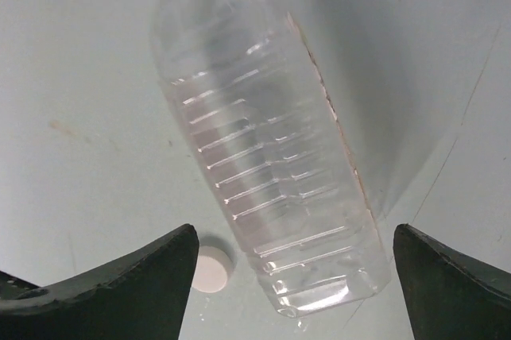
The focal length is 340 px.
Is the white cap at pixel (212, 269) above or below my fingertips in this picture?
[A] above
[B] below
B
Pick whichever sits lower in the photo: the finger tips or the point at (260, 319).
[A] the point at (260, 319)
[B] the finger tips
A
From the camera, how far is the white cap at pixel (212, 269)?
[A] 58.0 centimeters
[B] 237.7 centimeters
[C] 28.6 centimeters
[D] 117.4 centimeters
C
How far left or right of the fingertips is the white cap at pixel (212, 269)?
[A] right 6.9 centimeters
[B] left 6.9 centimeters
B
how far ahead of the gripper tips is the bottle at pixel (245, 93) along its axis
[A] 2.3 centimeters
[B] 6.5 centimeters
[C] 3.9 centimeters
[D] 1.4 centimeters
B
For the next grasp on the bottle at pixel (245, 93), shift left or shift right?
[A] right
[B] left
B
